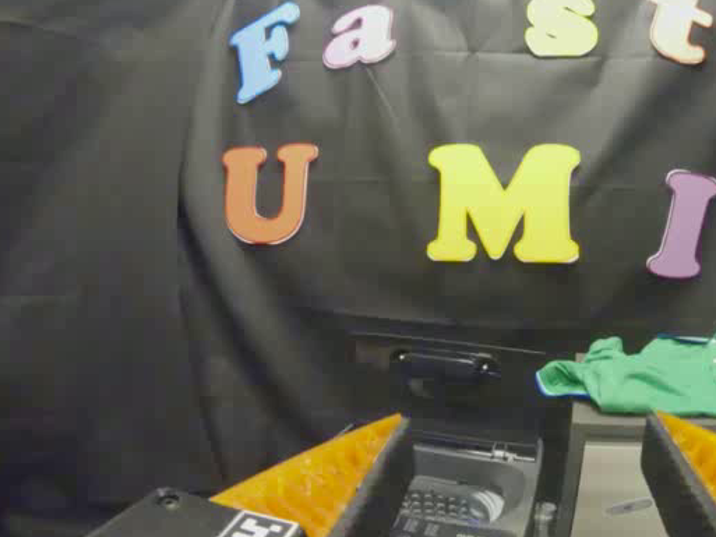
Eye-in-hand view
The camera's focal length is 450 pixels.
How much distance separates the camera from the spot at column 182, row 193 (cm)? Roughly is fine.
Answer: 134
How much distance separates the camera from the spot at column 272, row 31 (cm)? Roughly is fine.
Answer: 123
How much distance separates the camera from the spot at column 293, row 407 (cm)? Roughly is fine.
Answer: 129
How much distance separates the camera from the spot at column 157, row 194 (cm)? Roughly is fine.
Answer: 126
